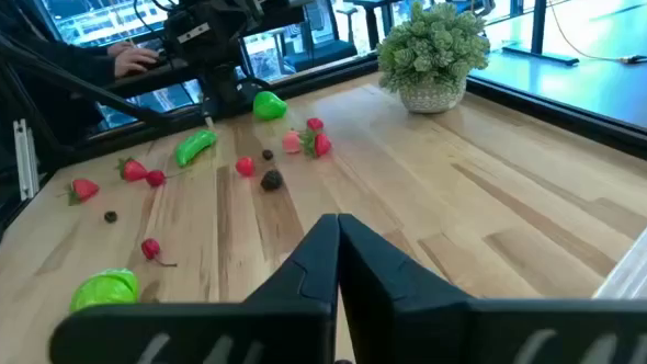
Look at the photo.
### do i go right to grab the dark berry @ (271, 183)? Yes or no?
no

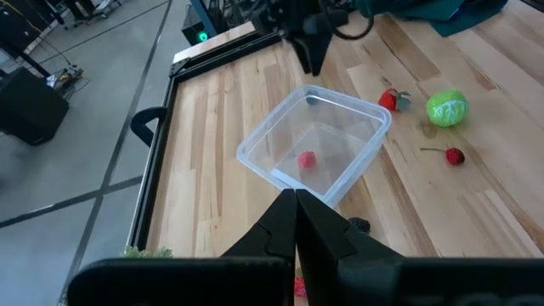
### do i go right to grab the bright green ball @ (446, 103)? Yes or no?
yes

